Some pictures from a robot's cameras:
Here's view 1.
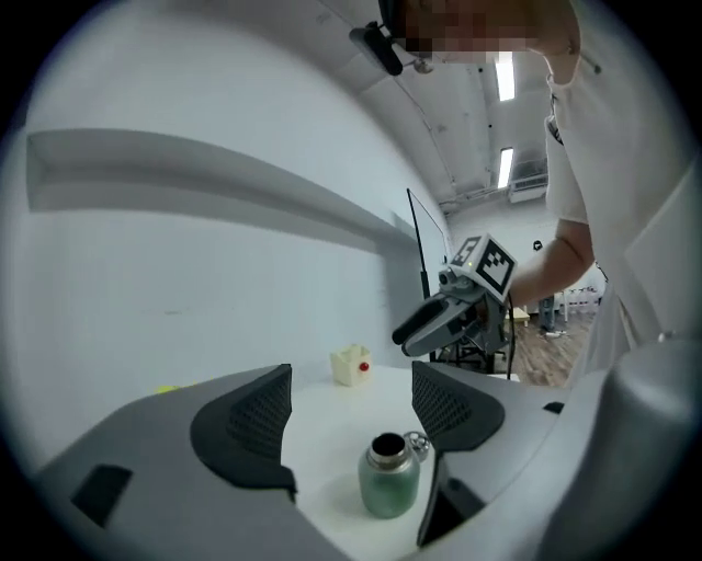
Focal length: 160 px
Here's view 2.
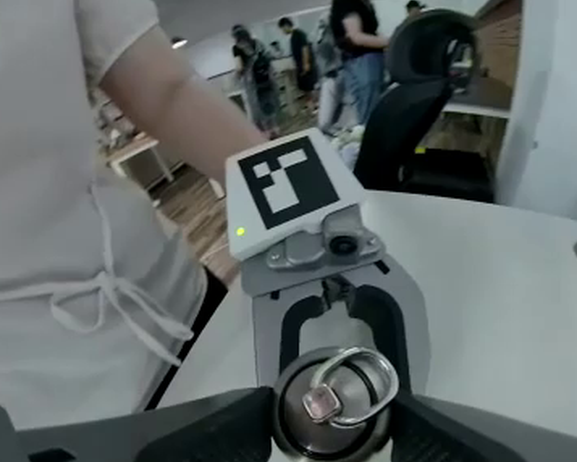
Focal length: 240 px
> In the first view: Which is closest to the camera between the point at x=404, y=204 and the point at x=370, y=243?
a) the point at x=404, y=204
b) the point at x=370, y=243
b
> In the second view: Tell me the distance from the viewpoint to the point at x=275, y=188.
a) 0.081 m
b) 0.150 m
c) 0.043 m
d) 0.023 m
b
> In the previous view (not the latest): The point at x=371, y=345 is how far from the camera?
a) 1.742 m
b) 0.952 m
b
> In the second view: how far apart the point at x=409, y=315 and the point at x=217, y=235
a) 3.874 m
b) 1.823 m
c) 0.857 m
b
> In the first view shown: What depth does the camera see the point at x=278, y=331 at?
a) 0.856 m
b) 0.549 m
b
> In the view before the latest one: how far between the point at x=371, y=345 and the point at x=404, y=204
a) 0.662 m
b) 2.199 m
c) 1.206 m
c
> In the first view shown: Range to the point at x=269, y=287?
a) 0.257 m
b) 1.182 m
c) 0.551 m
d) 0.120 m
c
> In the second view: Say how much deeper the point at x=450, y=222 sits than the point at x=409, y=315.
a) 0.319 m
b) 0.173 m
b
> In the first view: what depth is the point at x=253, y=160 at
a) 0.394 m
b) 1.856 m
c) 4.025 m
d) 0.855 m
a
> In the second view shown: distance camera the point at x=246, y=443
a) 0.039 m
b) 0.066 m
b
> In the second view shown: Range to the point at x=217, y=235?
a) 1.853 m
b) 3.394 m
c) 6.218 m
a
